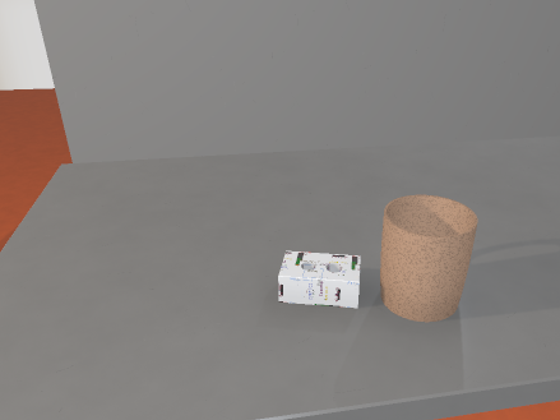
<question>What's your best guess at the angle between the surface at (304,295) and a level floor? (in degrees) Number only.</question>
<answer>90</answer>
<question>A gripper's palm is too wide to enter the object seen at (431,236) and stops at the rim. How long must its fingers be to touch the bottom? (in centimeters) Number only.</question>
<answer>9</answer>
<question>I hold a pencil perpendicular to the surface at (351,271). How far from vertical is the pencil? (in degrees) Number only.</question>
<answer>0</answer>
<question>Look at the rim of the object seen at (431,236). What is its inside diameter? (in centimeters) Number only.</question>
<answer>8</answer>
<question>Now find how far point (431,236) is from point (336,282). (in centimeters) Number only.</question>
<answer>11</answer>
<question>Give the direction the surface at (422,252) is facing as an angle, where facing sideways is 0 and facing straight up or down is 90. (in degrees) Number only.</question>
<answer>0</answer>
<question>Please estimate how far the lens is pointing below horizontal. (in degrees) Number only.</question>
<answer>27</answer>
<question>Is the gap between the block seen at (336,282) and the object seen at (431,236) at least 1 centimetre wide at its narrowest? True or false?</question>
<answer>true</answer>
